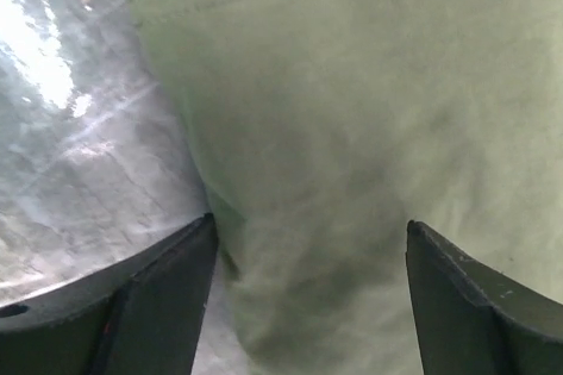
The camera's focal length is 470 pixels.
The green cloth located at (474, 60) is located 8 centimetres from the end effector's fingertips.
